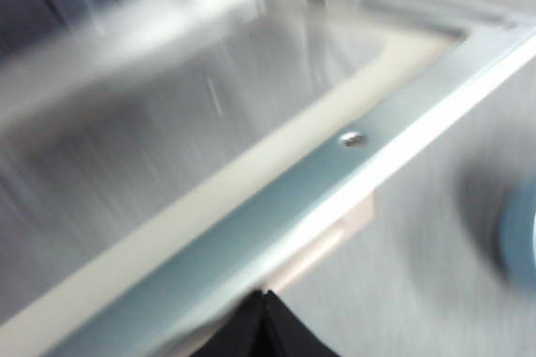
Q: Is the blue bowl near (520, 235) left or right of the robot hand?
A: right
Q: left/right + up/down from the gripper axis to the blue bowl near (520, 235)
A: 18.0 cm right, then 4.4 cm down
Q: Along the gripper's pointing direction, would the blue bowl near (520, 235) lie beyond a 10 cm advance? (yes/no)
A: yes
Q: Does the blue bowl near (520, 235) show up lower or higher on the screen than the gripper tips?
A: higher
